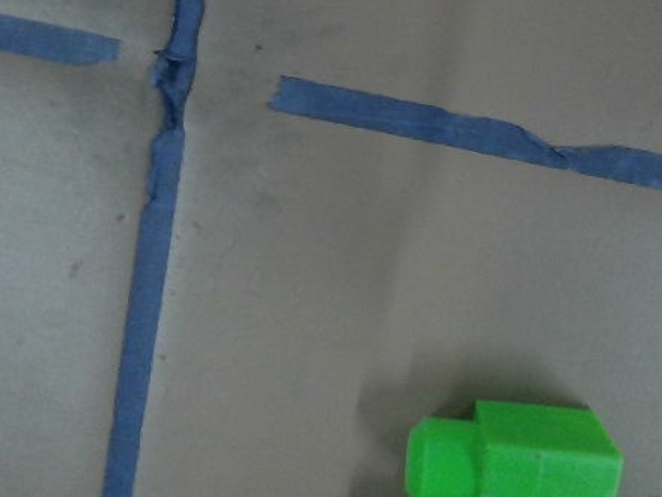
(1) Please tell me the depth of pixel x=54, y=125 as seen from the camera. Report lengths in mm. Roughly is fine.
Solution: roughly 213 millimetres
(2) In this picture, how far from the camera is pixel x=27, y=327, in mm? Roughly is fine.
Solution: roughly 227 millimetres
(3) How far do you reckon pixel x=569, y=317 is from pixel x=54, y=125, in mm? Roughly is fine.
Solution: roughly 164 millimetres
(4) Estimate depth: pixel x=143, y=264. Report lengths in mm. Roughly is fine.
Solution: roughly 218 millimetres
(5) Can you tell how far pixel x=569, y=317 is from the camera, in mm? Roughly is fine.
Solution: roughly 209 millimetres
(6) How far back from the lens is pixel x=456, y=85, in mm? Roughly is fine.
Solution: roughly 199 millimetres
